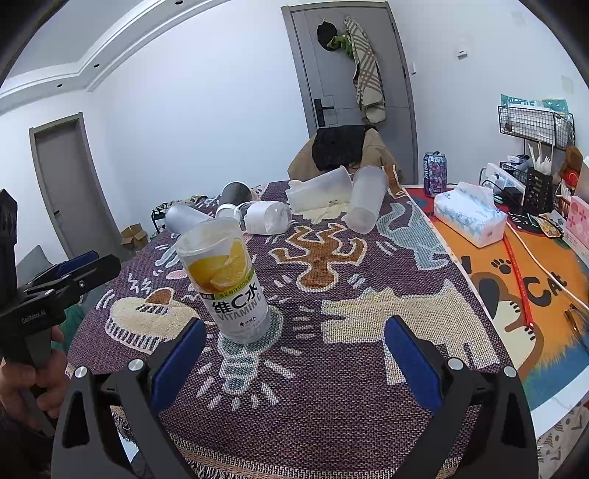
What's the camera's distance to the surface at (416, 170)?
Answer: 1.655 metres
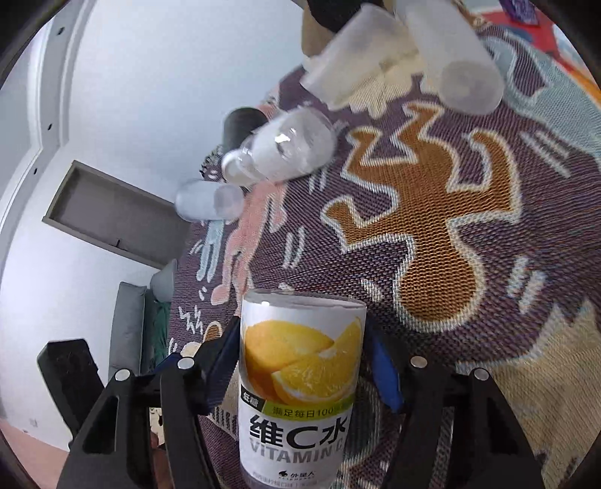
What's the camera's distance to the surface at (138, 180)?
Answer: 2.180 metres
